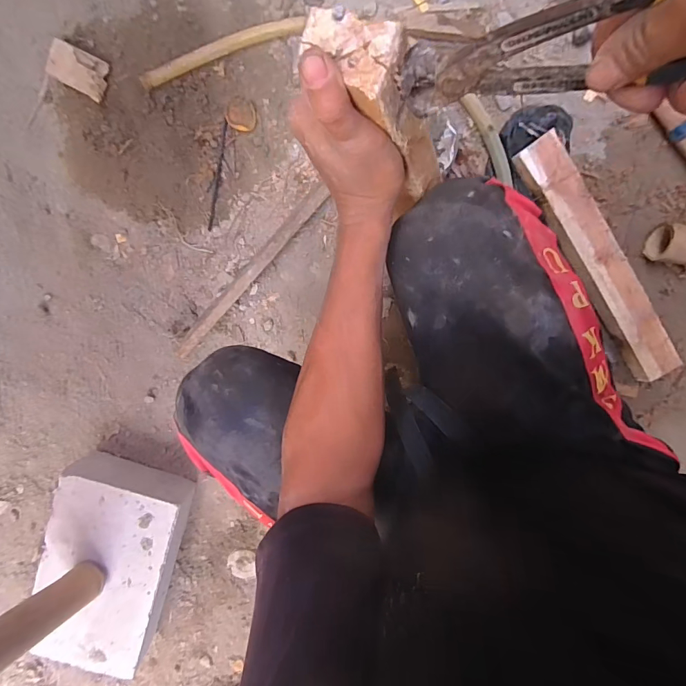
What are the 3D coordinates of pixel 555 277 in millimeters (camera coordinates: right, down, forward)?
(173, -52, 342)

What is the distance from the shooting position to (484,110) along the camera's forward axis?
64.1 cm

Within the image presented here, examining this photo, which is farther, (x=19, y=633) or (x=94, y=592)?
(x=94, y=592)

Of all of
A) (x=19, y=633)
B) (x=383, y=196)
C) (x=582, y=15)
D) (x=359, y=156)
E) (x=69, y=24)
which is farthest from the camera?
(x=69, y=24)

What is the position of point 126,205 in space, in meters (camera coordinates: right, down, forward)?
(-0.369, -0.230, 0.671)

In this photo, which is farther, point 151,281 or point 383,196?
point 151,281

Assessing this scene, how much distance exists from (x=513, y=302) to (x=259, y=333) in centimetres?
45.5

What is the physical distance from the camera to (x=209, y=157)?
660mm

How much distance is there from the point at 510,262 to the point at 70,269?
2.321 ft

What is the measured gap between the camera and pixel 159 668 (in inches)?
29.02

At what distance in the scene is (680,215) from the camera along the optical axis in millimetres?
665

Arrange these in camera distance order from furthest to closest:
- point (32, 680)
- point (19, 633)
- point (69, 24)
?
point (32, 680)
point (69, 24)
point (19, 633)

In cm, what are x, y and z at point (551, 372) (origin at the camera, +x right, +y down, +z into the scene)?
(17.4, 2.6, 34.7)

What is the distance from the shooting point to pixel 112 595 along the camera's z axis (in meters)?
0.62

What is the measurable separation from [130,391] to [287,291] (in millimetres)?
334

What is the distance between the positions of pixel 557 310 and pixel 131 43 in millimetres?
750

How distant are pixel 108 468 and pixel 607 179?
0.94 metres

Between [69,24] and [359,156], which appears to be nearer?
[359,156]

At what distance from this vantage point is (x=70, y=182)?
0.67m

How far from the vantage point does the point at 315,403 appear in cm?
31.7

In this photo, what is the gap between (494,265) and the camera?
325 mm

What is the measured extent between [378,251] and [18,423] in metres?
0.76

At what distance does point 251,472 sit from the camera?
1.179 feet
